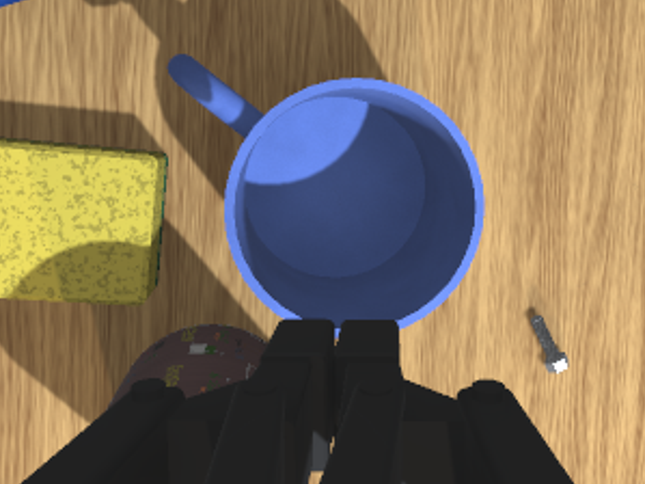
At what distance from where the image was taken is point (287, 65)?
11.26 inches

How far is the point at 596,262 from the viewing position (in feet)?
1.018

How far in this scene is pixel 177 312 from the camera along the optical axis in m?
0.300

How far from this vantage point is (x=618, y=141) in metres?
0.301

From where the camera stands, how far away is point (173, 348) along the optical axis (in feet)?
0.890

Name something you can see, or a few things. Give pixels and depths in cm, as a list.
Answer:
- bolt (549, 346): 30.8 cm
- sponge (26, 219): 26.0 cm
- mug (346, 197): 29.3 cm

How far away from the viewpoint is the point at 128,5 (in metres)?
0.278

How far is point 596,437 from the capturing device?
32.4cm

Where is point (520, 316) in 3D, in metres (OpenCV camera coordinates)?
(0.090, 0.034, 0.312)

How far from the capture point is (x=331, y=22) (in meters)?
0.284
